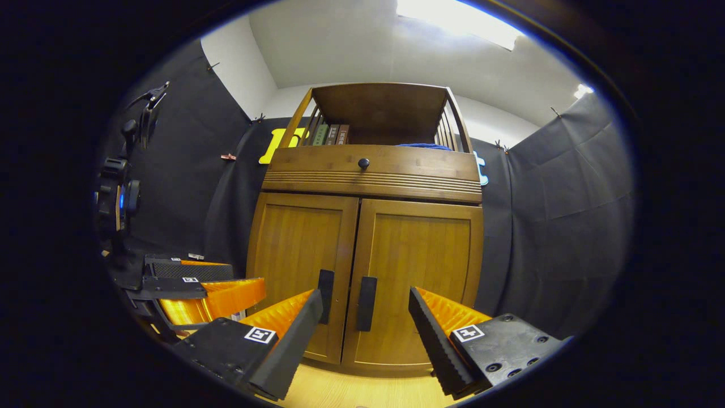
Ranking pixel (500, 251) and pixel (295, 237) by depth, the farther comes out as pixel (500, 251).
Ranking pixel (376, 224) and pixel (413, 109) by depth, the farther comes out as pixel (413, 109).
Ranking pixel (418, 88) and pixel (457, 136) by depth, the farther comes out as pixel (457, 136).
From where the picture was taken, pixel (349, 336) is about 30.5 centimetres away.
